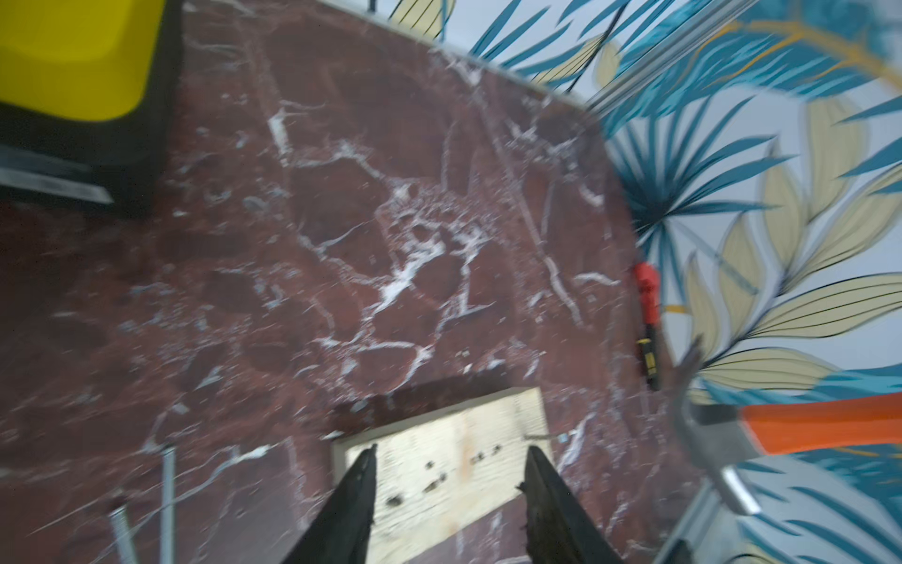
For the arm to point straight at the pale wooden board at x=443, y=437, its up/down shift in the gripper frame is 135 millimeters down.
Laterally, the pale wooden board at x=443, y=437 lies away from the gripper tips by 6 millimeters to the left.
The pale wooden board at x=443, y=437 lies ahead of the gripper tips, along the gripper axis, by 114 millimeters.
